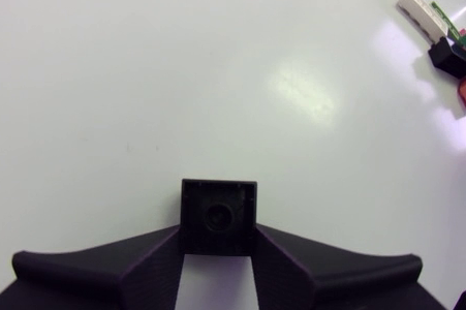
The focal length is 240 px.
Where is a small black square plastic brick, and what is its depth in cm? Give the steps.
Position in the image: (218, 204)
Endpoints: (180, 216), (256, 219)
Apparent span = √((256 - 180)² + (219 - 216)²) = 76 px
Real span ≈ 3.4 cm
Depth = focal length × real span / apparent span = 240 × 3.4 / 76 = 10.7 cm
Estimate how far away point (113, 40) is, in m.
0.133
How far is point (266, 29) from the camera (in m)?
0.134
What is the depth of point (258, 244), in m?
0.090
